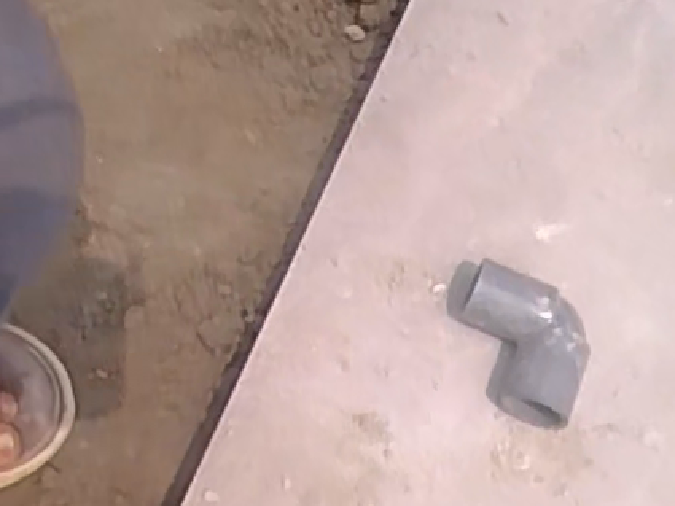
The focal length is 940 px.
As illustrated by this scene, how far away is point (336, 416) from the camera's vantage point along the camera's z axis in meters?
0.544

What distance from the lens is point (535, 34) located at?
26.66 inches

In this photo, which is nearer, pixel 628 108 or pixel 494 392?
pixel 494 392

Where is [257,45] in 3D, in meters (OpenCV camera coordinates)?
(-0.061, -0.157, 0.710)

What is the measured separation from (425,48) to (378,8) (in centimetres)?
9.1

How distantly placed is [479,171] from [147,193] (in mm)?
232

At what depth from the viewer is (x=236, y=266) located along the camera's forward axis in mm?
634

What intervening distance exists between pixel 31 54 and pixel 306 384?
33.0 cm

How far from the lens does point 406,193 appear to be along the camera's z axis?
23.99 inches

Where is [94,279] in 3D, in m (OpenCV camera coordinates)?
(-0.162, 0.017, 0.624)

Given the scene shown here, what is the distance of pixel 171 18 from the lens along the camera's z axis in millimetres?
711

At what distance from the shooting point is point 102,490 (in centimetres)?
56.6

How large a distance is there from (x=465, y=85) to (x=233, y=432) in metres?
0.289

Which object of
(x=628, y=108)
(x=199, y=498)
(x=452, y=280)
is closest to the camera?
(x=199, y=498)

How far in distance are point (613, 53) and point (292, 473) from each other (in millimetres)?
381

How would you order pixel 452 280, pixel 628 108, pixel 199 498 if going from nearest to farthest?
pixel 199 498 < pixel 452 280 < pixel 628 108

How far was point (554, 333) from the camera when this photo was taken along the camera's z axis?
0.541 metres

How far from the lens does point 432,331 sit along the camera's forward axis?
0.572 meters

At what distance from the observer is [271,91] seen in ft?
2.298

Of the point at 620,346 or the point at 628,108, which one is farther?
the point at 628,108

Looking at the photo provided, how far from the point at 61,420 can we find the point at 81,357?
5.9 cm

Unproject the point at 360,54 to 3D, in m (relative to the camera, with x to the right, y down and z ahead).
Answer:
(0.018, -0.153, 0.727)

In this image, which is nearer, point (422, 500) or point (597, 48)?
point (422, 500)
